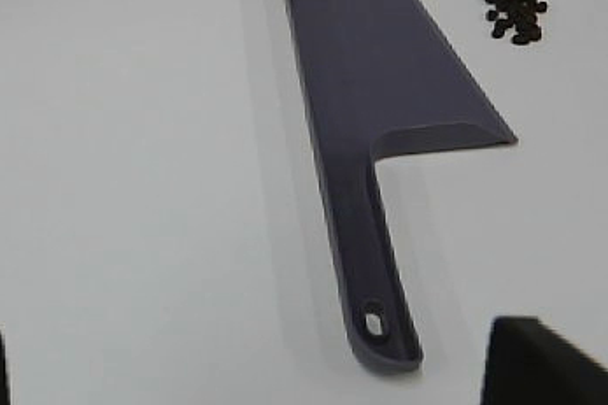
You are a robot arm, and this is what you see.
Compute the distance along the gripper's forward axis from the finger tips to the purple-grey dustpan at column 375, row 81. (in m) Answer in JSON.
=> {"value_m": 0.40}
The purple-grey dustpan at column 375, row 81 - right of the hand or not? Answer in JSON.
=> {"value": true}
